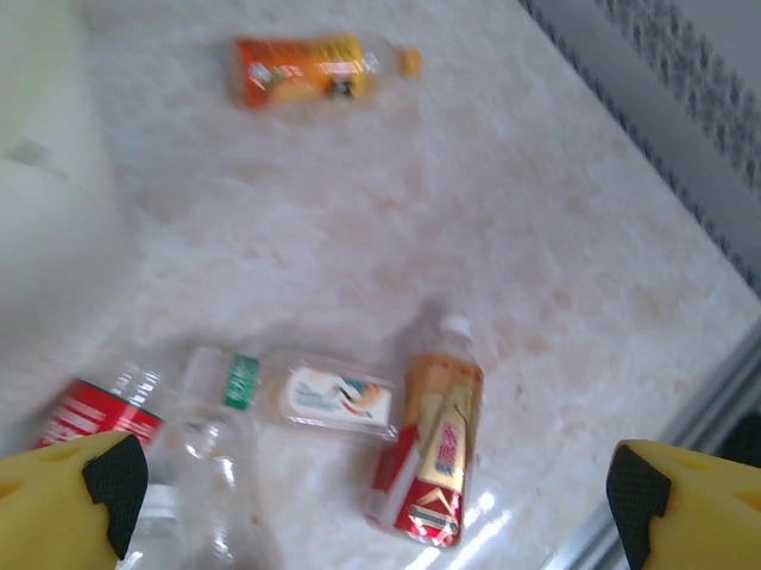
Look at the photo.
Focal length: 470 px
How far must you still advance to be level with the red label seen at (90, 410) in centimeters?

I'd say 15.9 cm.

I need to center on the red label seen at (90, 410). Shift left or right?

Pretty sure it's left.

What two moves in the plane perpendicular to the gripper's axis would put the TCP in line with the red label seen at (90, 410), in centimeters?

The gripper should go 18.0 cm left and 12.5 cm down.

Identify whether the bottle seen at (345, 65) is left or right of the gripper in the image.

left

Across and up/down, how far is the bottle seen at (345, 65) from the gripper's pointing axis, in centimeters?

Aligning the claw with the bottle seen at (345, 65) in gripper coordinates takes 3.1 cm left and 6.8 cm up.

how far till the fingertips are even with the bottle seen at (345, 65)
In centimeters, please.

Roughly 44.3 cm ahead of the tips.

